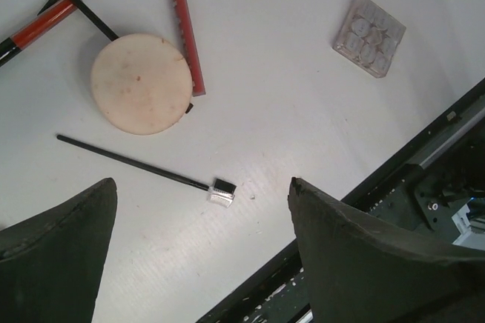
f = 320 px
If I pad the canvas so the round compact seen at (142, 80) ends up centred, which side needs no padding, left or right?
=> right
To tow the red lip tube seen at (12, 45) toward the nearer side edge of the picture, do you pull it right?
=> no
Suppose a fan blew on the red lip tube from the side that faces away from the centre of the picture. Which way would it get pushed, right or left?
=> right
